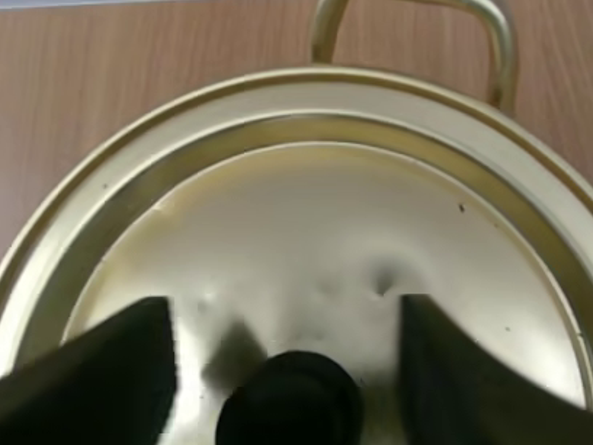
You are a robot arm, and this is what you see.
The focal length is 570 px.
The spot at (119, 93) — depth?
(1) 39 cm
(2) 24 cm
(2) 24 cm
The spot at (87, 400) — depth?
(1) 9 cm
(2) 4 cm
(1) 9 cm
The spot at (233, 51) — depth?
(1) 23 cm
(2) 6 cm
(3) 14 cm
(4) 9 cm
(1) 23 cm
The spot at (79, 274) — depth?
(1) 22 cm
(2) 15 cm
(3) 31 cm
(2) 15 cm
The spot at (249, 57) — depth?
(1) 50 cm
(2) 240 cm
(3) 109 cm
(4) 23 cm
(4) 23 cm
The spot at (54, 403) — depth?
(1) 8 cm
(2) 12 cm
(3) 5 cm
(1) 8 cm
How far do you reckon the spot at (79, 274) is from the spot at (87, 400)?
(1) 7 cm
(2) 15 cm
(3) 3 cm
(1) 7 cm
Check whether the distance from the camera to the spot at (499, 325) exceeds 8 cm.
(1) Yes
(2) No
(1) Yes
